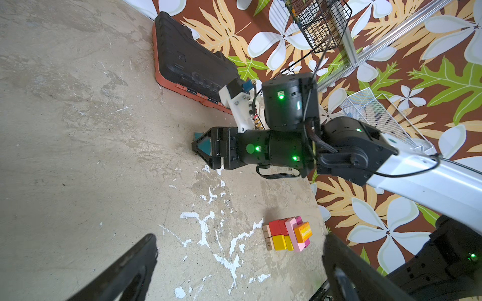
- Is the pink block located at 290,223 leftward or rightward of the gripper?
- Right.
- Approach-axis distance from fingertips to the pink block located at 290,223, please. Measure in cm.
- 20.5 cm.
